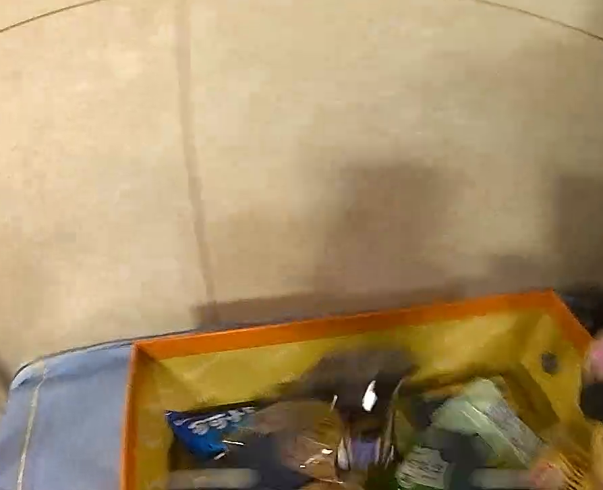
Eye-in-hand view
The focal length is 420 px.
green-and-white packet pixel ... x=478, y=427
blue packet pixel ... x=205, y=429
